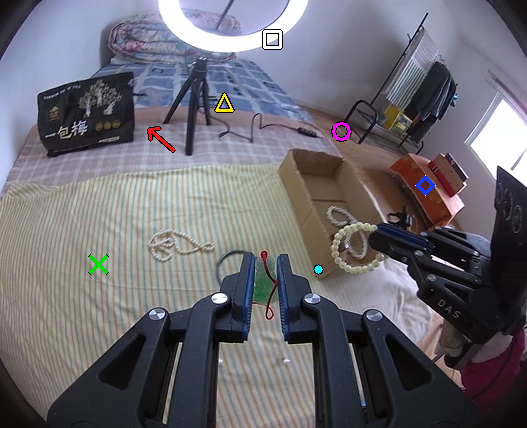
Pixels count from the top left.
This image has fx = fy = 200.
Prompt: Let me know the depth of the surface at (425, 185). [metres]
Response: 1.260 meters

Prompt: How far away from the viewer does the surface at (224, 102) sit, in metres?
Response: 0.620 meters

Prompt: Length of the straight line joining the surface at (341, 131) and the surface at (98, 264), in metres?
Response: 2.018 meters

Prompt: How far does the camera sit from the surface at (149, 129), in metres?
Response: 0.390 meters

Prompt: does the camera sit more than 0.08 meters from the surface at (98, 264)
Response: Yes

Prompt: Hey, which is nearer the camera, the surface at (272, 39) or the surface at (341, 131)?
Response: The surface at (272, 39)

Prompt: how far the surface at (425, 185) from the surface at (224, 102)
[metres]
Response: 1.584 meters

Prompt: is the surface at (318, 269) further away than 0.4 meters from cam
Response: No

